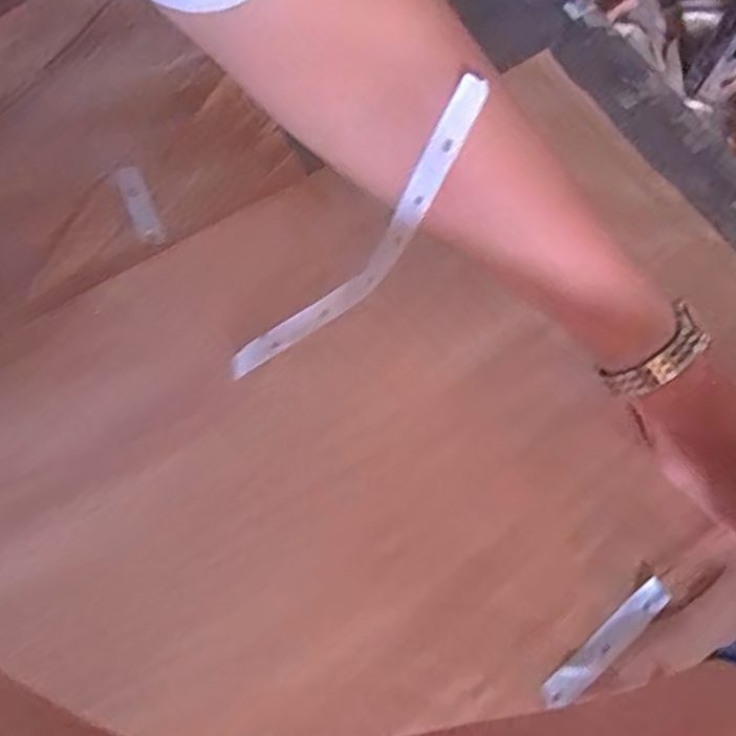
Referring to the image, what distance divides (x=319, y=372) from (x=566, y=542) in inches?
6.20

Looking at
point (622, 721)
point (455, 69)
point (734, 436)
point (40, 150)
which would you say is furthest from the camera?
point (40, 150)

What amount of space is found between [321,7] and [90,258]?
235 mm

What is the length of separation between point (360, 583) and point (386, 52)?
251mm

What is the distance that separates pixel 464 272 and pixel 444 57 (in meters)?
0.142

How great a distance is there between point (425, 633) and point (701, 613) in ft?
0.467

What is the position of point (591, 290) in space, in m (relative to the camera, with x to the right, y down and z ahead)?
(0.107, -0.037, 0.344)

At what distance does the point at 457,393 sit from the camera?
40.6 cm

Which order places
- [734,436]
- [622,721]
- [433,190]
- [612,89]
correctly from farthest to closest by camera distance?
[612,89]
[734,436]
[433,190]
[622,721]

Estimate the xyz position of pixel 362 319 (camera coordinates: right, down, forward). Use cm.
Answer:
(-0.3, -2.8, 40.6)

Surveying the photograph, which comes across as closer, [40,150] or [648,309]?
[648,309]

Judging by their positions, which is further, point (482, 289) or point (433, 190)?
point (482, 289)

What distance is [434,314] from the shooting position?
41.1 centimetres

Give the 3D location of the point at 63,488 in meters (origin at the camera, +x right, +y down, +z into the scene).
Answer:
(-0.159, 0.062, 0.373)

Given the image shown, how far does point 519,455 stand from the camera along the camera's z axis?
39.8 centimetres

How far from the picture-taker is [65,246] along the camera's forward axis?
0.438m

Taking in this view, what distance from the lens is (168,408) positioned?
15.35 inches

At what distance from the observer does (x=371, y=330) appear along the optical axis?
0.406 metres

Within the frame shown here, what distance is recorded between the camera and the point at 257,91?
0.314 meters

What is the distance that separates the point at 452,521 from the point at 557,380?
0.324 feet

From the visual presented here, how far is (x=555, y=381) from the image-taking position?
16.01 inches

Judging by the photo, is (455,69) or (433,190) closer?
(455,69)

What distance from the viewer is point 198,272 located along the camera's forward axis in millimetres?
410
